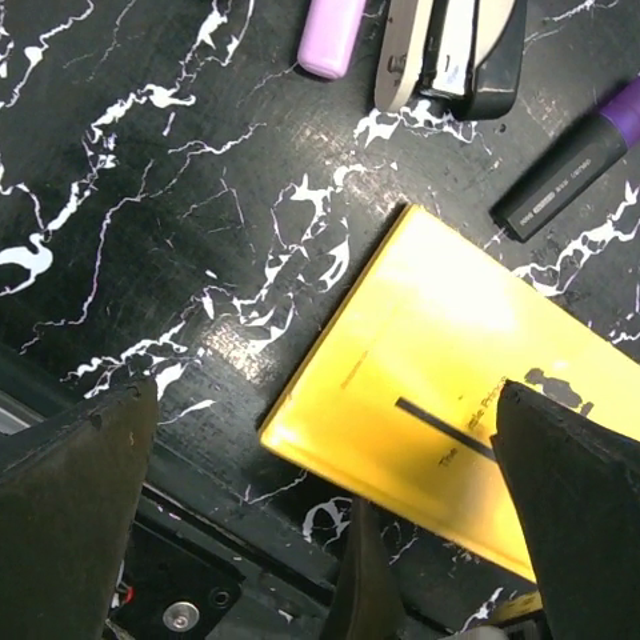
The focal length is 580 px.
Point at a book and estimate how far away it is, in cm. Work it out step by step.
Location: (446, 359)
Opposite edges: (401, 516), (546, 298)
Span in pixels = sqrt((546 - 401)^2 + (516 - 298)^2) = 262 px
True span: about 14.8 cm
Distance from the camera = focal length * true span / span in pixels = 580 * 14.8 / 262 = 32.8 cm
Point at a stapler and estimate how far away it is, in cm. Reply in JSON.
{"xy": [454, 47], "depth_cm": 26.3}
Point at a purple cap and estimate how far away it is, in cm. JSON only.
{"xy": [636, 110], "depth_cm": 29.6}
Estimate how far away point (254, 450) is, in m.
0.32
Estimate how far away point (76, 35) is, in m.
0.26
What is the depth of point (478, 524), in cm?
34.6
